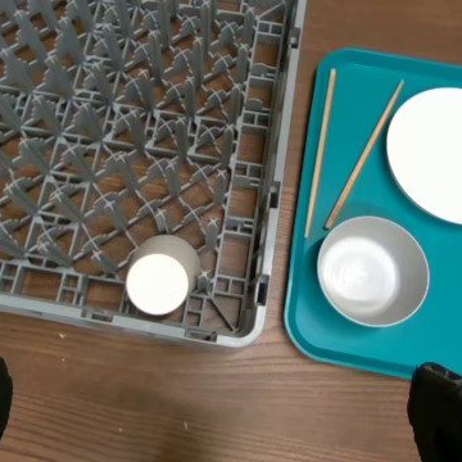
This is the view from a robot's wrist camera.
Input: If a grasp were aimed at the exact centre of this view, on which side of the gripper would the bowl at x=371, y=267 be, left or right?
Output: Right.
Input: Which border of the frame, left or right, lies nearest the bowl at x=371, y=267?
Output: Right.
